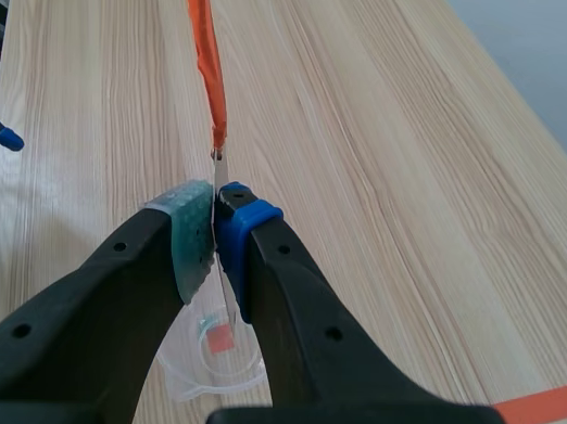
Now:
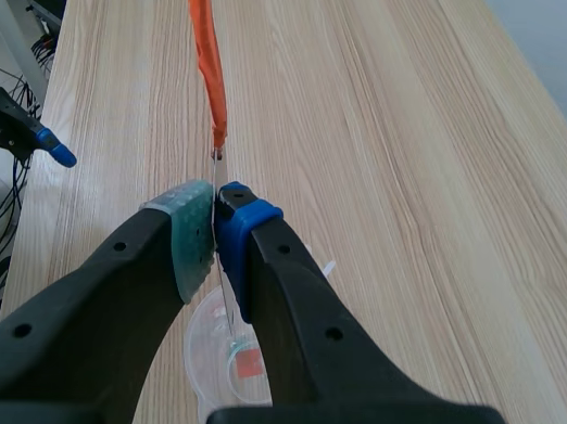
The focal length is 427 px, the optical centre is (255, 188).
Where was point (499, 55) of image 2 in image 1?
[440, 24]
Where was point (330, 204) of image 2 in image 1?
[289, 178]
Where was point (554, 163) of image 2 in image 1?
[499, 120]
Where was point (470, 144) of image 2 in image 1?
[420, 109]
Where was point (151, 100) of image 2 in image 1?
[103, 94]
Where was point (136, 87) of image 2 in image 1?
[87, 83]
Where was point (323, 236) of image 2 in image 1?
[284, 210]
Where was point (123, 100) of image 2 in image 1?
[75, 96]
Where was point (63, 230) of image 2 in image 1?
[23, 229]
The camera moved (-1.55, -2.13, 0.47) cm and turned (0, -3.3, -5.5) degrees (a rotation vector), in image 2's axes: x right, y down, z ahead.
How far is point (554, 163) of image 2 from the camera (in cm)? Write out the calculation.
In image 1: (499, 120)
Lens distortion: small
With the camera's turn undone = (499, 120) rotated by (0, 3.3, 5.5) degrees = (538, 143)
Shift in y = 143 - 163 = -20 px
Pixels from centre = 143 - 188 = -45 px
Depth = (focal length · move down - pixels from centre · move ahead) / shift = (427 · (-2.13) - (-45) · 0.47) / (-20) = (-909.51 - (-21.15)) / (-20) = -888.36 / (-20) = 44.4 cm
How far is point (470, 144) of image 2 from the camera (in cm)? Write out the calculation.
In image 1: (420, 109)
Lens distortion: small
With the camera's turn undone = (420, 109) rotated by (0, 3.3, 5.5) degrees = (456, 125)
Shift in y = 125 - 144 = -19 px
Pixels from centre = 125 - 188 = -63 px
Depth = (focal length · move down - pixels from centre · move ahead) / shift = (427 · (-2.13) - (-63) · 0.47) / (-19) = (-909.51 - (-29.61)) / (-19) = -879.9 / (-19) = 46.3 cm
